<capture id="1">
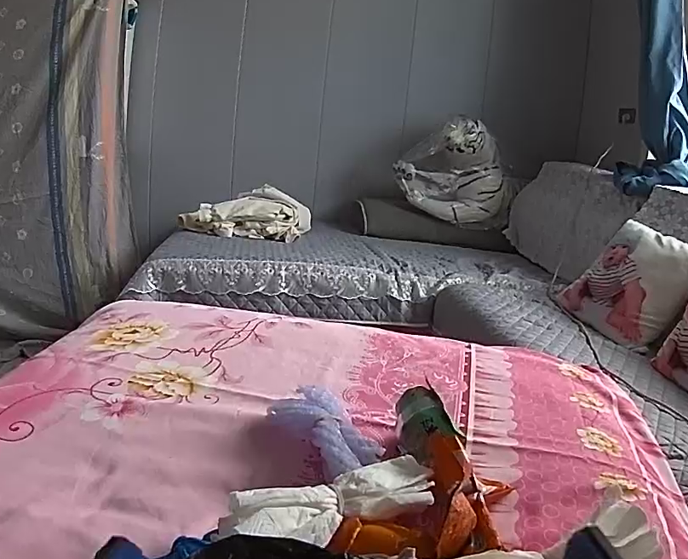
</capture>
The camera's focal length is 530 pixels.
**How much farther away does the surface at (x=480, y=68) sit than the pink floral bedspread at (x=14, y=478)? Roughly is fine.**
214cm

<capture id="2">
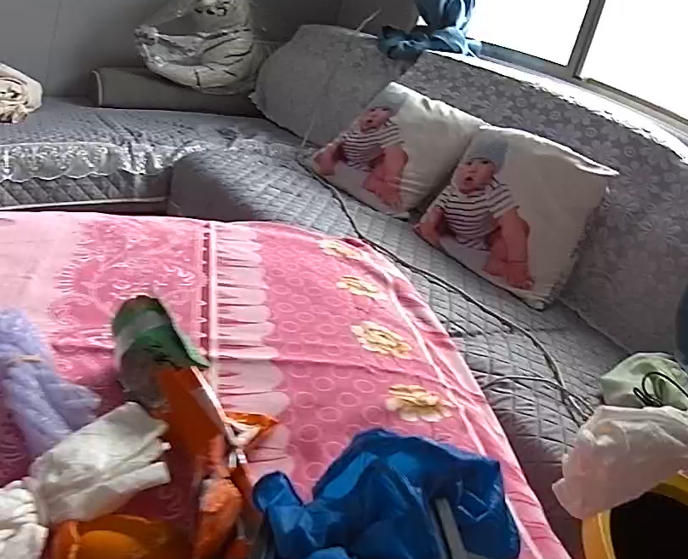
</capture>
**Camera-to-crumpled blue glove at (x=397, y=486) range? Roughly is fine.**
11cm

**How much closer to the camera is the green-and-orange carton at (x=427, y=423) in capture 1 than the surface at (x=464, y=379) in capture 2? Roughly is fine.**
7cm

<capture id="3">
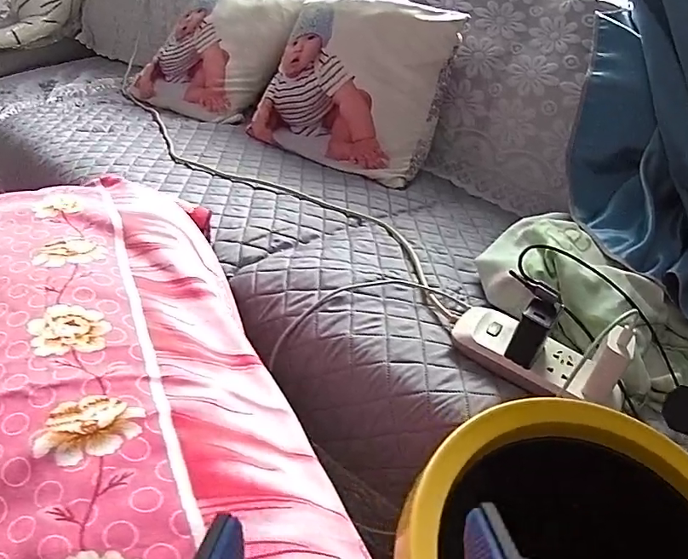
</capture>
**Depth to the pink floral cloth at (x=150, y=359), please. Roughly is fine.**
28cm

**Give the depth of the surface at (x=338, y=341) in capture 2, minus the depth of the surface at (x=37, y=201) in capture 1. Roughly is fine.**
-141cm

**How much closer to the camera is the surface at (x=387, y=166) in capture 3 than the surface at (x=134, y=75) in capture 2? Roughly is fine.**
97cm

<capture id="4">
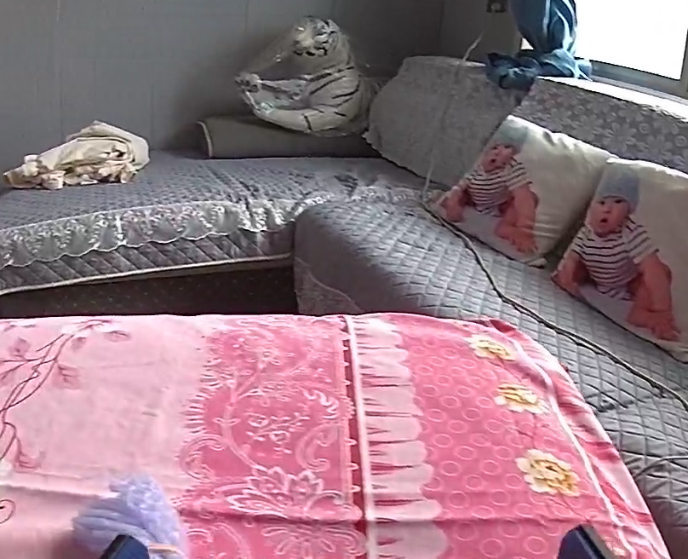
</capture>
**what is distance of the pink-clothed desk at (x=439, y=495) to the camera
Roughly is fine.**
32cm

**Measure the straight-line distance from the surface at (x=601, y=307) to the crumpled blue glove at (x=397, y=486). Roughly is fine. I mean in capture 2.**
114cm

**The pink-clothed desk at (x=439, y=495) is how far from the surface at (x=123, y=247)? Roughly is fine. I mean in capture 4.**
119cm

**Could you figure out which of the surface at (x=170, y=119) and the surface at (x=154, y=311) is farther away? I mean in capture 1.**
the surface at (x=170, y=119)

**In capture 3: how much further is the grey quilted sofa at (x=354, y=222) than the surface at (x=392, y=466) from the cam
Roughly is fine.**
30cm

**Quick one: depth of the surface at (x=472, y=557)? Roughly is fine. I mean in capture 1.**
26cm

